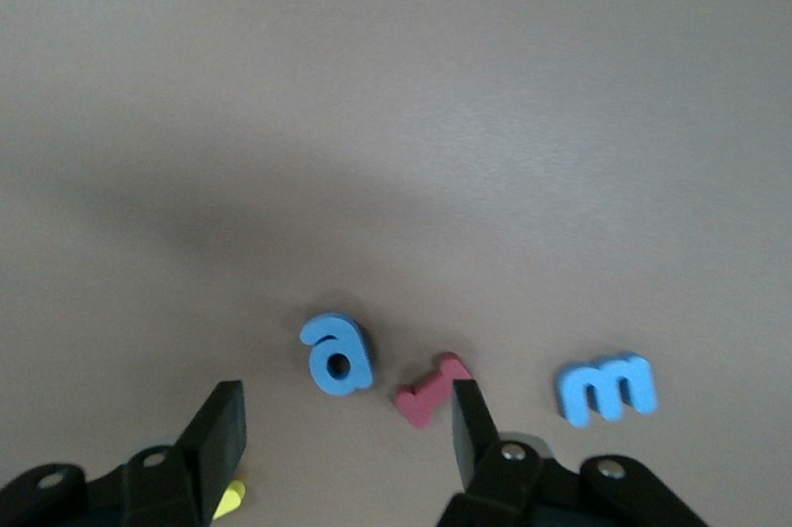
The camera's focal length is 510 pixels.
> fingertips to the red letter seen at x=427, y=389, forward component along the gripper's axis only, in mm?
Still 40 mm.
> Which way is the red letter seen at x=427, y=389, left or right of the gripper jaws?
right
